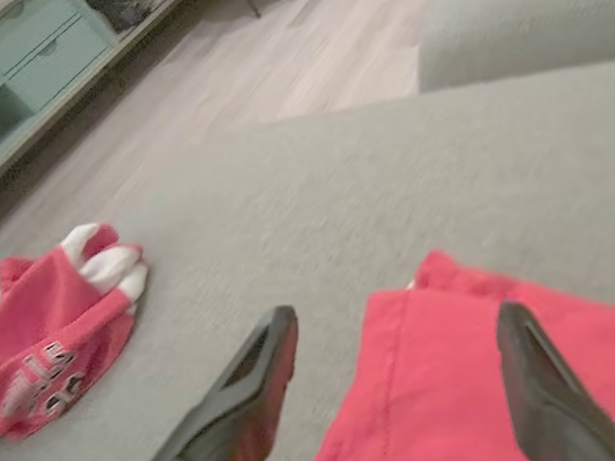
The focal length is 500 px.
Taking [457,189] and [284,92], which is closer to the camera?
[457,189]

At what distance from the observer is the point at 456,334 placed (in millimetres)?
171

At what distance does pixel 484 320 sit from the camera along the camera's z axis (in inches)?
6.72

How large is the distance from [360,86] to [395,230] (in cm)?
110.0

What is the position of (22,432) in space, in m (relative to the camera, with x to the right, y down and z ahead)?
(-0.184, 0.132, 0.342)

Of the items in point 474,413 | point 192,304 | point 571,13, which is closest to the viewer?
point 474,413

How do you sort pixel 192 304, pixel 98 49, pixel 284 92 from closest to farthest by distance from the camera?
pixel 192 304 < pixel 284 92 < pixel 98 49

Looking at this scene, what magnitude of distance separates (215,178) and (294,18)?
165.4 centimetres

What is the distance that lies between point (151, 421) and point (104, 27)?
228.1 centimetres

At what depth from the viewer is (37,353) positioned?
322 mm

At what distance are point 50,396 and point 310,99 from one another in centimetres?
118.9

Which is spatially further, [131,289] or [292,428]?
[131,289]

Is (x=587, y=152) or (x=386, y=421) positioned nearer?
(x=386, y=421)

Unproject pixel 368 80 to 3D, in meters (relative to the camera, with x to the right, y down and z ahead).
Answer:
(0.159, -0.385, 1.313)

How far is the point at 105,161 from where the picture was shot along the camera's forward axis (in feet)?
6.217

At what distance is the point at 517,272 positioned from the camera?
0.210m

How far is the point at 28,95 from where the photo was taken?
2.043 m

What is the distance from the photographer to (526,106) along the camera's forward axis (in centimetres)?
29.9

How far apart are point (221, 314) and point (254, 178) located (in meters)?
0.147

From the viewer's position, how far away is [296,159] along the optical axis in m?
0.407

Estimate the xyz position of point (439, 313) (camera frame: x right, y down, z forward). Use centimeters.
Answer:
(4.9, 3.1, 18.0)

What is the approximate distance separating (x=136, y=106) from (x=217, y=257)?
6.471 feet

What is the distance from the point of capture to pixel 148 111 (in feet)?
6.716
